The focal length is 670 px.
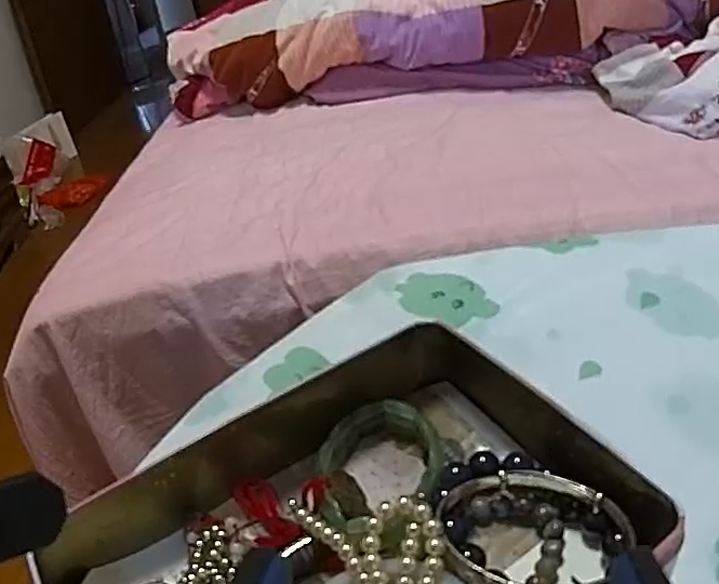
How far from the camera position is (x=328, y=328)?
367mm

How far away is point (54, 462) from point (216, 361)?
319 mm

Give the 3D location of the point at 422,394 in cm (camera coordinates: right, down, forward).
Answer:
(2.9, 4.8, 30.9)

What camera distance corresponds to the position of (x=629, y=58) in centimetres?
95.0

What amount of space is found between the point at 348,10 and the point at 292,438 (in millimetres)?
1004

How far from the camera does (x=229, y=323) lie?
77.7 cm

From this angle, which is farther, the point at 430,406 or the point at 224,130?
the point at 224,130

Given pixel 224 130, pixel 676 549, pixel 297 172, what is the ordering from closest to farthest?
pixel 676 549
pixel 297 172
pixel 224 130

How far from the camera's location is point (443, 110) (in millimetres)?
1054

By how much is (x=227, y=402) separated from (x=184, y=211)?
2.165ft

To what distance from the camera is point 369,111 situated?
3.661 ft

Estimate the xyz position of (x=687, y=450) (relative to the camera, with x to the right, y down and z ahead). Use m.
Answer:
(0.142, 0.066, 0.257)

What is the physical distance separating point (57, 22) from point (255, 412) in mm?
3679

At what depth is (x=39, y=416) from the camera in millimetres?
838

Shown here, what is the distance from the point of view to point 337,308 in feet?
1.25

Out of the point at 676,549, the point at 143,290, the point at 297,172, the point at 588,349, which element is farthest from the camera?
the point at 297,172

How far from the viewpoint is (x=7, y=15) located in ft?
9.04

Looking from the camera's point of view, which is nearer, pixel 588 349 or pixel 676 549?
pixel 676 549

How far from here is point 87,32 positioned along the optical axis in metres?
3.49

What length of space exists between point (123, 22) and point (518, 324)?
455.3 cm

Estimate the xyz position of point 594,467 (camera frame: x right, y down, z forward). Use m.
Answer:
(0.087, 0.064, 0.228)

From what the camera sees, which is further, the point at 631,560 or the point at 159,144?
the point at 159,144

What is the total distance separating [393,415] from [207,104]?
45.28 inches
